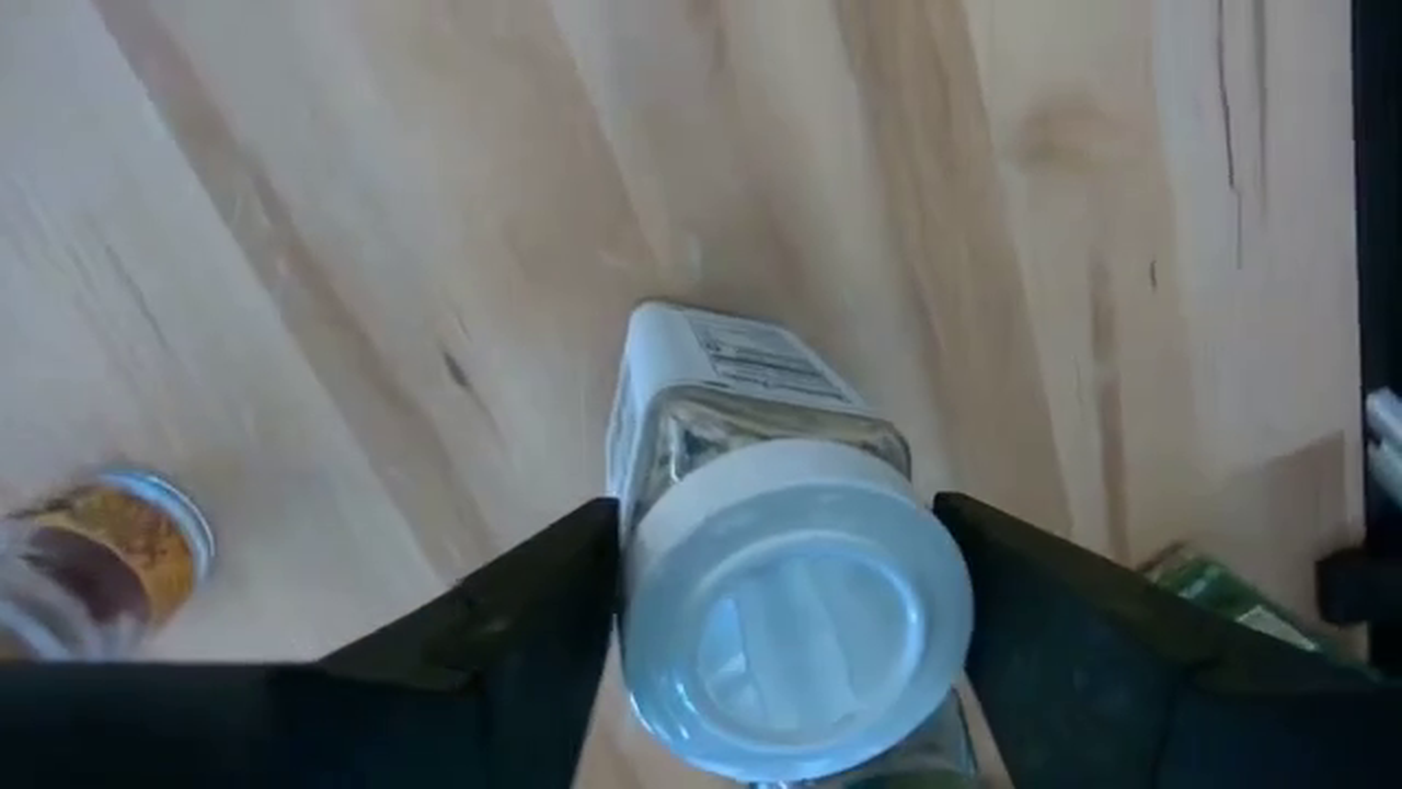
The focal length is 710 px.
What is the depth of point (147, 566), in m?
0.170
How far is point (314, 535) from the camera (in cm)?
19.3
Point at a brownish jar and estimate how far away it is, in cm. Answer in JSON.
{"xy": [99, 557], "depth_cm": 16.4}
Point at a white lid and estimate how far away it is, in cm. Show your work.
Pixel: (794, 614)
Opposite edges: (627, 610), (971, 610)
Size in the image = 971 - 627 = 344 px
True size ≈ 4.3 cm
Distance = focal length · true size / size in the image = 710 · 4.3 / 344 = 8.9 cm
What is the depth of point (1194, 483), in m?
0.231
